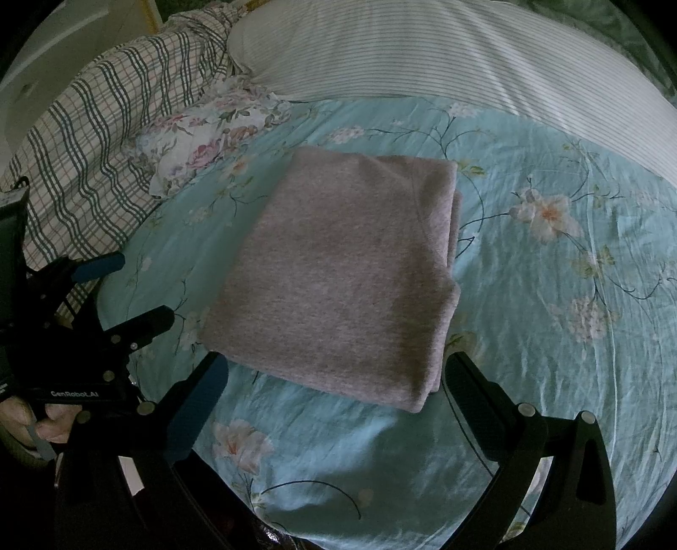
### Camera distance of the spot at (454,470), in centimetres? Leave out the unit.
12.3

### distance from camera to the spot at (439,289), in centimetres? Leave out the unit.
17.0

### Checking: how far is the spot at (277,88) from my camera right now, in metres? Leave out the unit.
0.552

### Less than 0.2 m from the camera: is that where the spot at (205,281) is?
nope

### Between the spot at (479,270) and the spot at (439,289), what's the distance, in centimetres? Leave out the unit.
8.8

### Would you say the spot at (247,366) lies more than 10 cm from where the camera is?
yep

